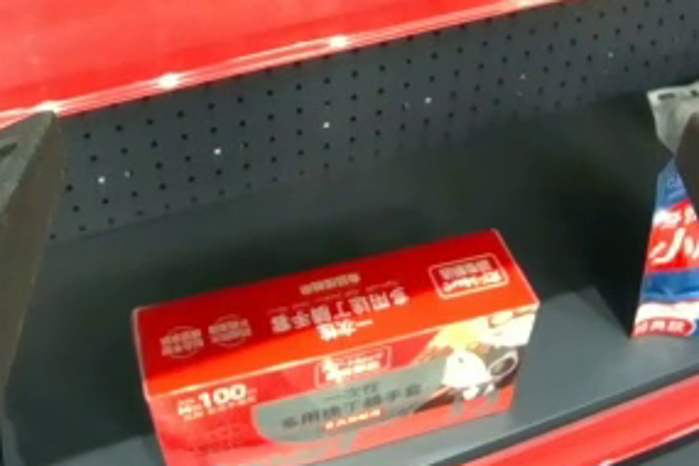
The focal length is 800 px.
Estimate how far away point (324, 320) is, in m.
0.474
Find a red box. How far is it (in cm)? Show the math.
Position in the image: (320, 364)
Endpoints: (150, 405), (536, 308)
Size in pixels = sqrt((536 - 150)**2 + (405 - 308)**2) = 398 px
Physical size ~ 23.2 cm
Distance = focal length * physical size / size in pixels = 800 * 23.2 / 398 = 46.6 cm
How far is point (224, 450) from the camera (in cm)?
48.8
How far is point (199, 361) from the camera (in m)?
0.454
